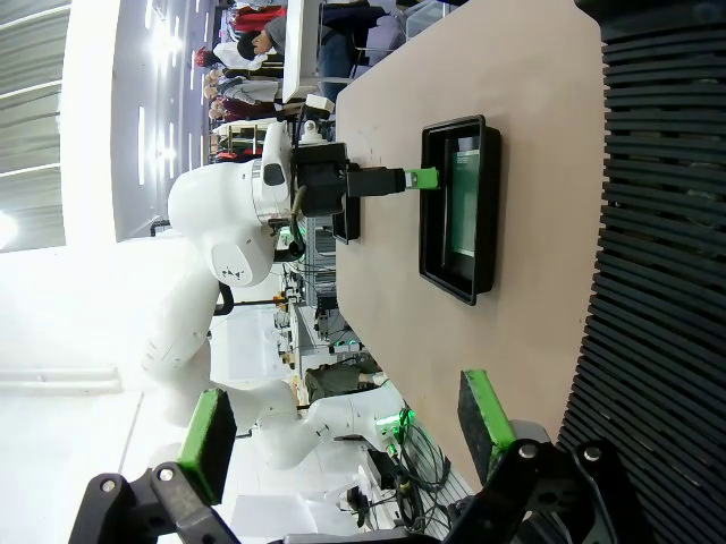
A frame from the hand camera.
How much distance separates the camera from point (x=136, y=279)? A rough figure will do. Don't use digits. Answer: Thirteen feet
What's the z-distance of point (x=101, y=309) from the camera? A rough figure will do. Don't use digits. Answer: Thirteen feet
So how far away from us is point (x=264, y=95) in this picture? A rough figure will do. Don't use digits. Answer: Sixteen feet
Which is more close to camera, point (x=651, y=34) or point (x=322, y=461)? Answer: Point (x=651, y=34)
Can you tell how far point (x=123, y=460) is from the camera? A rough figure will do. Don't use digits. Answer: Ten feet
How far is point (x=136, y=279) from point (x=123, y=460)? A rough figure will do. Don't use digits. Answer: Six feet
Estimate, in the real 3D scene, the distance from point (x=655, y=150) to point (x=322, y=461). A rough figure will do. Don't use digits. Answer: Eleven feet
